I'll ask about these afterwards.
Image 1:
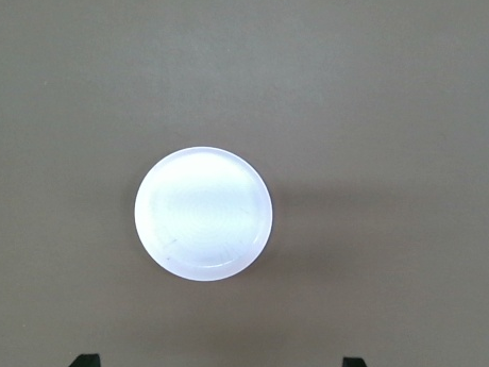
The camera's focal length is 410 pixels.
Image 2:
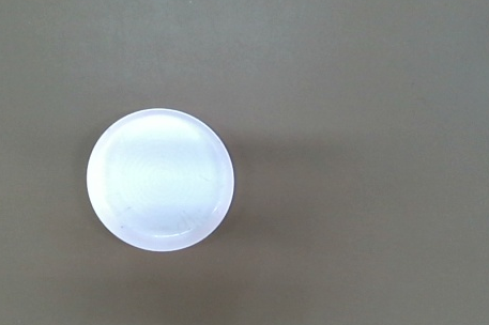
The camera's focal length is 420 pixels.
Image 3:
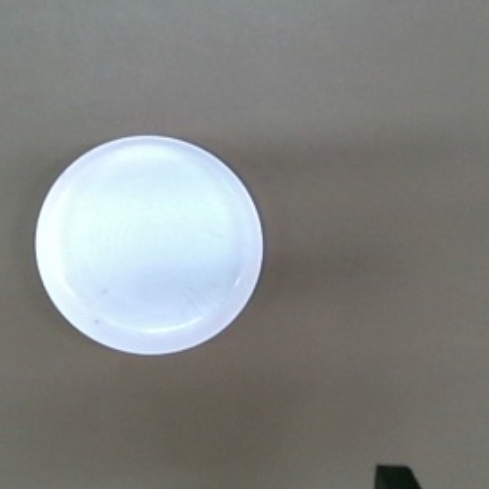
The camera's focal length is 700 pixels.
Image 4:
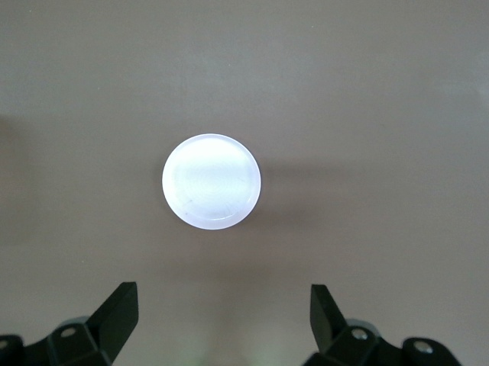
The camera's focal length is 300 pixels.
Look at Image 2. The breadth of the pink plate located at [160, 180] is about 18.6 cm.
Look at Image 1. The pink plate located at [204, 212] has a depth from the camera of 56.6 cm.
